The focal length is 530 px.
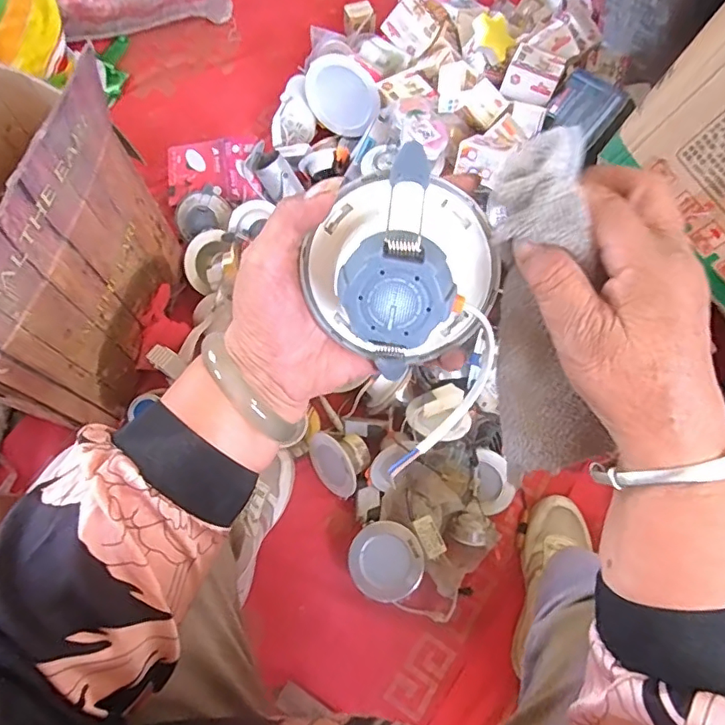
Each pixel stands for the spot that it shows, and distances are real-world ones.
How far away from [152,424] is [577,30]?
1.05 m

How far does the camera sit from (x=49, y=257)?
520 mm

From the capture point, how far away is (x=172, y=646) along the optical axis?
0.951ft

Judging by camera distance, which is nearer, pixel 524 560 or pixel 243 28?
pixel 524 560

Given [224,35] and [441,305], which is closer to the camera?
[441,305]

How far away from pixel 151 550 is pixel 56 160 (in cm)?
39.0

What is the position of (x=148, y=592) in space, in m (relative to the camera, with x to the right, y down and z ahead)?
(-0.107, 0.115, 0.266)

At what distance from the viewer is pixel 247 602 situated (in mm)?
750

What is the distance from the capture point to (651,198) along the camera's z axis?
0.24m

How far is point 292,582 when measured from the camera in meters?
0.76

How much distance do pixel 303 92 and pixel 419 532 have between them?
77.4 centimetres

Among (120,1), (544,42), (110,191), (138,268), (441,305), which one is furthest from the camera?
(120,1)

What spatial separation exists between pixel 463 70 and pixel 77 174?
67.6 cm

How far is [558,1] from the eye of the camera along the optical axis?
1.07m

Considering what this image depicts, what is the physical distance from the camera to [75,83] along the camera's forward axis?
481mm

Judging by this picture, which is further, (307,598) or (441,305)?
(307,598)

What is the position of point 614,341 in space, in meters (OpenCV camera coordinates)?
(0.101, -0.008, 0.215)

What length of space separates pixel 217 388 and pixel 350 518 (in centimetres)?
54.6

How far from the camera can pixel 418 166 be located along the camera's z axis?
0.24 meters

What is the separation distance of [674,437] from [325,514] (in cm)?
63.8

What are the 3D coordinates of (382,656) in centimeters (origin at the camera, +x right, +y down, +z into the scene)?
(2.8, 40.0, 72.8)

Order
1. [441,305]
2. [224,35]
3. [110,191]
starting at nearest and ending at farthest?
[441,305] < [110,191] < [224,35]

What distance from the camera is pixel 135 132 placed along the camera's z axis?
1022mm
